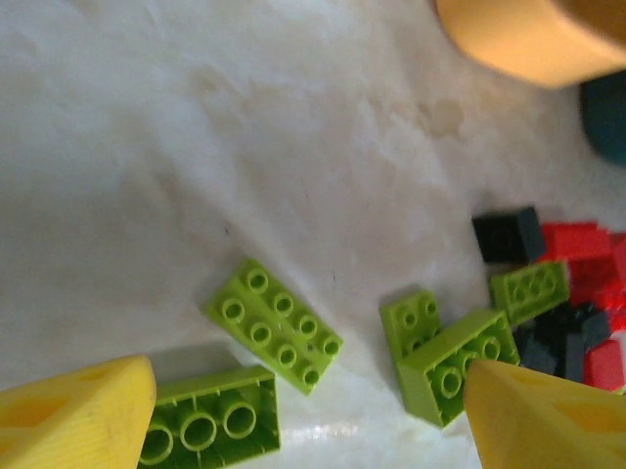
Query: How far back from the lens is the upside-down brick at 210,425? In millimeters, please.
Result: The camera is 146 mm from the upside-down brick at 210,425.
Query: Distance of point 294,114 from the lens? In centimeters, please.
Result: 19 cm.
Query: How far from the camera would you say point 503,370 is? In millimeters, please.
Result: Around 83 mm.
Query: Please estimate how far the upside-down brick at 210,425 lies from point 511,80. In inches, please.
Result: Just about 11 in.
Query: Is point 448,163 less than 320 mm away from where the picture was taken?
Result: yes
